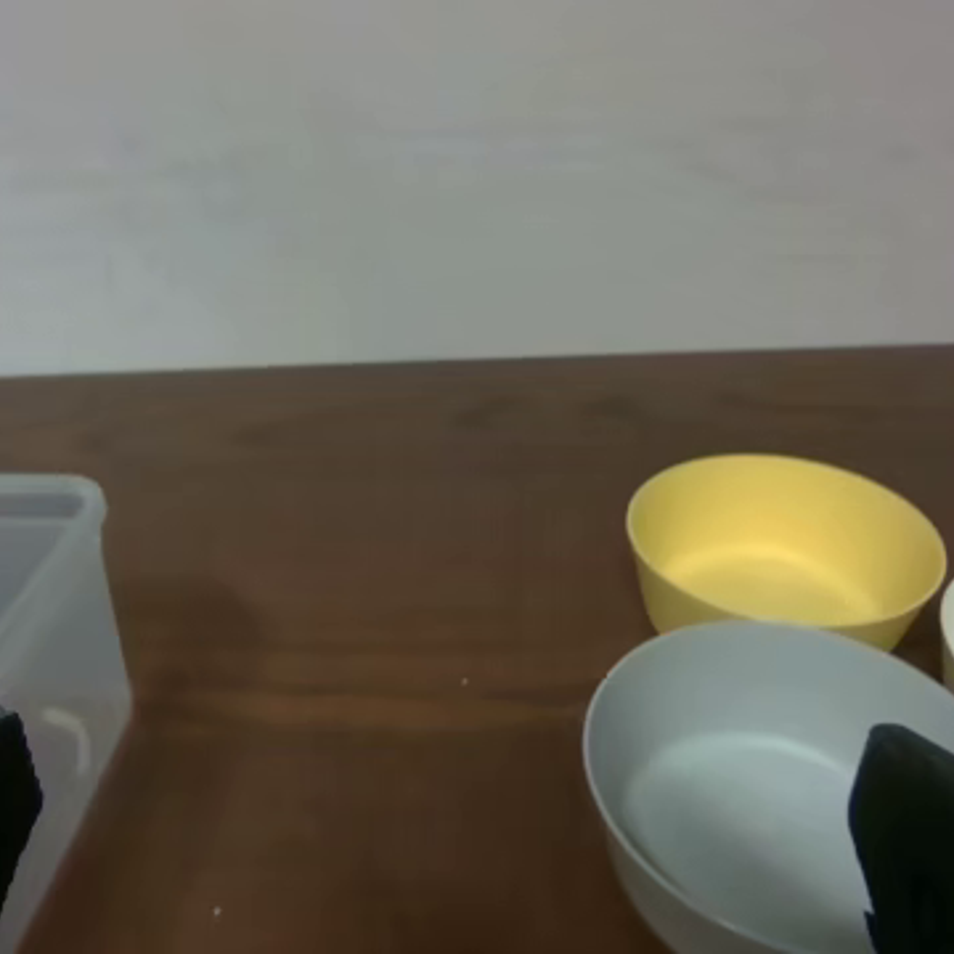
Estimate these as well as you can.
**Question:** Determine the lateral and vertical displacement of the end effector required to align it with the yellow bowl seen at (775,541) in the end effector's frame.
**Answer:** right 16.0 centimeters; down 12.5 centimeters

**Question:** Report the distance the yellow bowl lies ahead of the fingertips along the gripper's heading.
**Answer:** around 28.2 centimeters

